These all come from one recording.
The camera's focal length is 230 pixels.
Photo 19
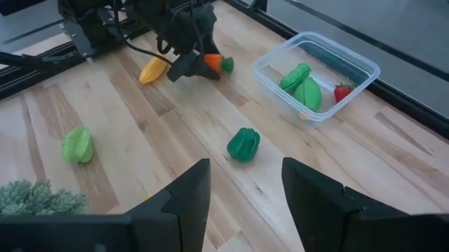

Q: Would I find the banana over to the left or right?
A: left
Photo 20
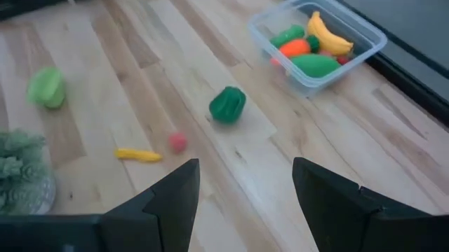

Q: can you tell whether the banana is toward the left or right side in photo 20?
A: right
